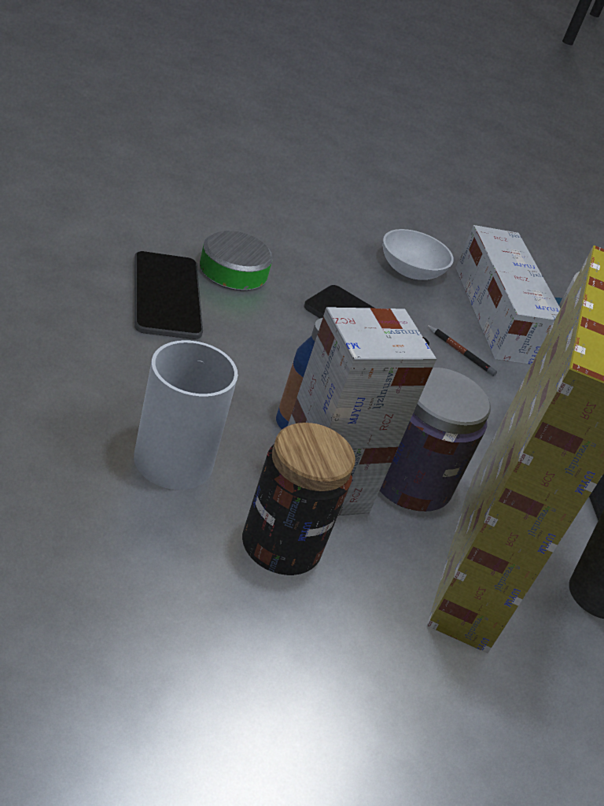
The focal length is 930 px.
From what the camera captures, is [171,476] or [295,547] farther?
[171,476]

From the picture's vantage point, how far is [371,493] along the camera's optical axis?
2.824 feet

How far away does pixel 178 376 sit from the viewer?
2.780 feet

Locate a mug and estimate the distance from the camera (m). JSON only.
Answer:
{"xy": [184, 416], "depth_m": 0.786}

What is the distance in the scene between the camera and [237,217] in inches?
49.01

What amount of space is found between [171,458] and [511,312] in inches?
19.43

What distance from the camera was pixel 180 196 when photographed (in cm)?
124.9

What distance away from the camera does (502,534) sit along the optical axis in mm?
713

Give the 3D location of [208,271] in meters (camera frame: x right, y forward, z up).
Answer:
(-0.111, 1.105, 0.156)

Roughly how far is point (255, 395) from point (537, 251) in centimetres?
62.3

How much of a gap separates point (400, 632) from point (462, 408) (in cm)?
20.7

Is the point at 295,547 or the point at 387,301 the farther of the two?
the point at 387,301

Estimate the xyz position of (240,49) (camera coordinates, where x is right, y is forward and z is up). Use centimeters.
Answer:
(-11.4, 172.0, 65.5)

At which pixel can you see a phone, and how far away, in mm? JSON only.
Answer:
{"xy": [167, 296], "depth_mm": 1052}

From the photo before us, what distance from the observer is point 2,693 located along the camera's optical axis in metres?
0.654

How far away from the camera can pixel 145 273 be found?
42.36 inches

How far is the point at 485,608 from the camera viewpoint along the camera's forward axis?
0.761 m

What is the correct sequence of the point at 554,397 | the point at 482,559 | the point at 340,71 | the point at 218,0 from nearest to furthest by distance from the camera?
the point at 554,397 < the point at 482,559 < the point at 340,71 < the point at 218,0

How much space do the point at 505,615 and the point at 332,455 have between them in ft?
0.634
